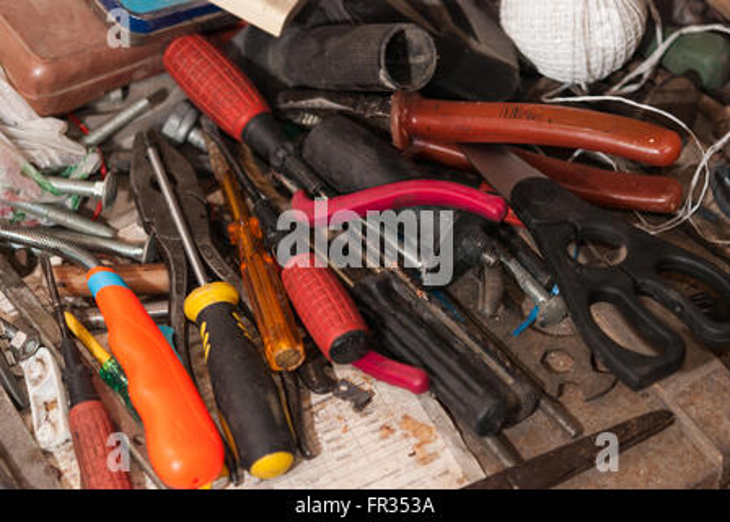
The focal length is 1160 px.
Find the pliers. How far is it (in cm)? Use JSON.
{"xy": [171, 235], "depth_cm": 60.9}
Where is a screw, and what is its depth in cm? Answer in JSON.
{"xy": [109, 245], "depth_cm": 62.6}
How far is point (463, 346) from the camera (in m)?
0.565
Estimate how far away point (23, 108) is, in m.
0.664
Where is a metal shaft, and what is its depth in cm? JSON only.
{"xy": [176, 212], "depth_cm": 61.6}
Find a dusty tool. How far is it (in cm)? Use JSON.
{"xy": [512, 124], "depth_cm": 60.9}
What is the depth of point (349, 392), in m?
0.572
